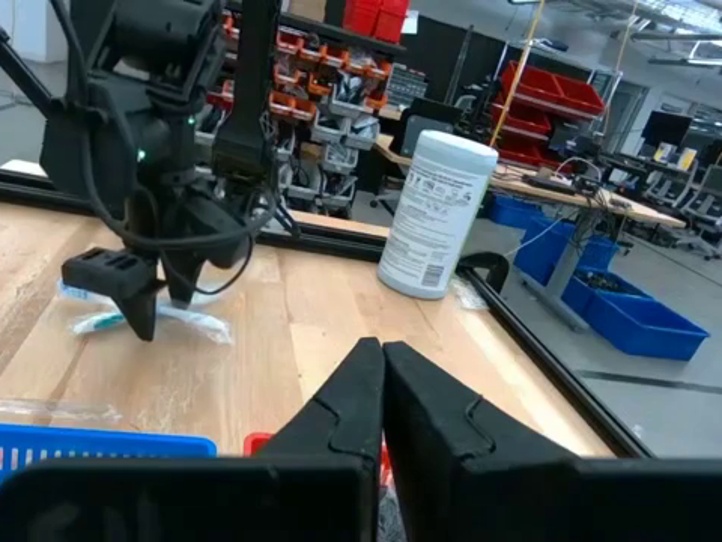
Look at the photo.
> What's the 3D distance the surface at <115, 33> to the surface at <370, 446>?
36.5 cm.
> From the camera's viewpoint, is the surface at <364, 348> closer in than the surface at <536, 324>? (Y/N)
Y.
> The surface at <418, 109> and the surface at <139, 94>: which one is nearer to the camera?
The surface at <139, 94>.
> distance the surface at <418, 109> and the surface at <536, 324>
144.0 cm.
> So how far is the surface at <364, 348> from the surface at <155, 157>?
28.6 cm.
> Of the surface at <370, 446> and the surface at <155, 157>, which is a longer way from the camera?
The surface at <155, 157>.
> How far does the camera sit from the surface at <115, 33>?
32.4 cm.
